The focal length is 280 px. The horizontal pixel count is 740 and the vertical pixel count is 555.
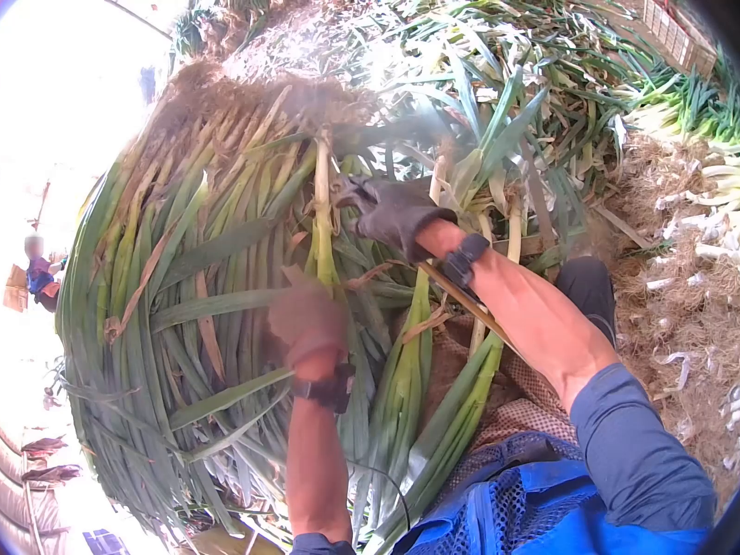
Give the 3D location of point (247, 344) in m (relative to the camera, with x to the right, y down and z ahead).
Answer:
(-0.189, 0.104, 0.402)

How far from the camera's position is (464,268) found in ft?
0.912

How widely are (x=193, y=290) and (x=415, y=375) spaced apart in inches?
14.72

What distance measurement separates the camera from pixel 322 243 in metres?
0.441

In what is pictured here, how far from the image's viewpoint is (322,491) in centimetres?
24.8

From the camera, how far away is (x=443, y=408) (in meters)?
0.407

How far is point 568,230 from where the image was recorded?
0.677 meters

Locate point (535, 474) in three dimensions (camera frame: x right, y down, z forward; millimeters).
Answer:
(189, 219, 219)

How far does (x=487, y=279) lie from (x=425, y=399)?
0.267 m

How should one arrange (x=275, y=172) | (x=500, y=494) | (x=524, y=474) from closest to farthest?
(x=500, y=494)
(x=524, y=474)
(x=275, y=172)

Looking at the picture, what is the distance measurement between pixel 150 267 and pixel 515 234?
64.4 cm

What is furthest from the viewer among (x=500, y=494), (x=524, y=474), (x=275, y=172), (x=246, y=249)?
(x=275, y=172)

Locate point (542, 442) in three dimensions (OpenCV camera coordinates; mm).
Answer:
(231, 215, 276)

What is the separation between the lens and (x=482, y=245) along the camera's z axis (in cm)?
26.6

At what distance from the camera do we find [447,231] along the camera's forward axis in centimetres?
28.5

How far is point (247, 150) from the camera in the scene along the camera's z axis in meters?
0.439

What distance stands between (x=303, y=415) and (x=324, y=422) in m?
0.027

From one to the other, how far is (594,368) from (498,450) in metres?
0.230

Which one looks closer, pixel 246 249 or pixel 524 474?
pixel 524 474

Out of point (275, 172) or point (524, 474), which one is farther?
point (275, 172)

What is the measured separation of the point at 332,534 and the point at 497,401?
0.366 metres

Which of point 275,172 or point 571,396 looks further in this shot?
point 275,172

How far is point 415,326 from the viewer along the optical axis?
0.444 m
